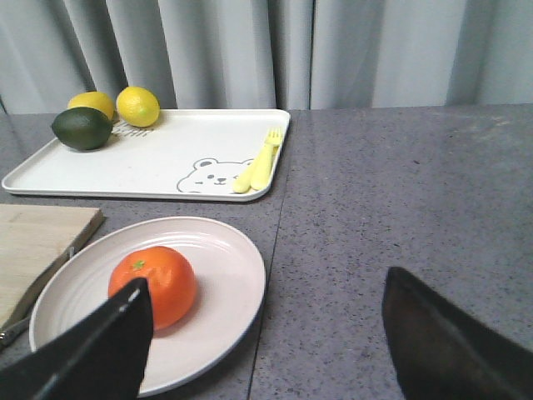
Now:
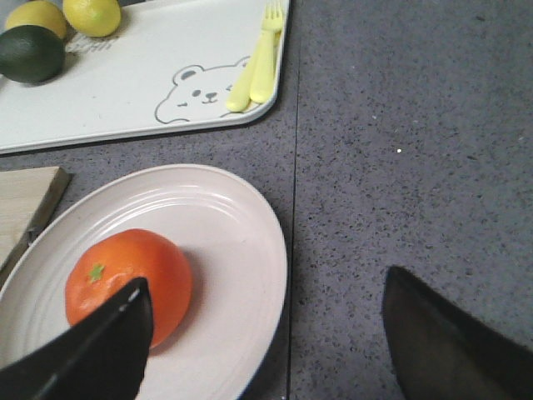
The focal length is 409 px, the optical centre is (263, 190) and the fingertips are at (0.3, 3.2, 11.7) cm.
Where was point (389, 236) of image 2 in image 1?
[335, 284]
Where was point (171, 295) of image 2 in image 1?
[182, 294]
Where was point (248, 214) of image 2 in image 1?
[240, 256]
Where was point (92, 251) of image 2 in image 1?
[135, 253]
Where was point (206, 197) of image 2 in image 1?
[210, 242]
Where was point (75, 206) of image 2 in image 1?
[111, 234]
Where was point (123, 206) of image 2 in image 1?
[147, 240]
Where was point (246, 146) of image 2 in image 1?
[243, 216]
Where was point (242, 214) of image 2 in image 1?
[235, 257]
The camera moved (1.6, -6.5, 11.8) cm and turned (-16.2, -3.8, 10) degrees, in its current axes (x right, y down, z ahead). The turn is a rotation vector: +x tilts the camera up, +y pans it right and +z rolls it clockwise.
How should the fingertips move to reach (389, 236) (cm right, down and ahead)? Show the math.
Match in image 1: (335, 284)
Lens distortion: small
Without the rotation = (335, 284) rotated by (16.2, 3.8, -10) degrees = (367, 152)
Shift in y = 152 - 236 = -84 px
Pixels from centre = 152 - 190 = -38 px
Depth = (focal length * move down - pixels from centre * move ahead) / shift = (409 * (-6.5) - (-38) * 11.8) / (-84) = (-2658.5 - (-448.4)) / (-84) = -2210.1 / (-84) = 26.3 cm
Right of the camera = (x - centre x) * depth / focal length = (389 - 263) * 26.3 / 409 = 8.1 cm
Down from the camera = (y - centre y) * depth / focal length = (236 - 190) * 26.3 / 409 = 3.0 cm
Offset = (right, down, depth) - fingertips = (8.1, 3.0, 26.3) - (0.3, 3.2, 11.7) = (7.8, -0.2, 14.6) cm
Between the fingers? no
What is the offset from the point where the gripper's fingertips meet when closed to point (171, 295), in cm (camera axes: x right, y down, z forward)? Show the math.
Match in image 1: (182, 294)
Lens distortion: small
Without the rotation = (182, 294) rotated by (16.2, 3.8, -10) degrees = (221, 186)
Shift in y = 186 - 295 = -109 px
Pixels from centre = 186 - 190 = -4 px
Depth = (focal length * move down - pixels from centre * move ahead) / shift = (409 * (-6.5) - (-4) * 11.8) / (-109) = (-2658.5 - (-47.2)) / (-109) = -2611.3 / (-109) = 24.0 cm
Right of the camera = (x - centre x) * depth / focal length = (171 - 263) * 24.0 / 409 = -5.4 cm
Down from the camera = (y - centre y) * depth / focal length = (295 - 190) * 24.0 / 409 = 6.2 cm
Offset = (right, down, depth) - fingertips = (-5.4, 6.2, 24.0) - (0.3, 3.2, 11.7) = (-5.7, 3.0, 12.3) cm
Between the fingers? no
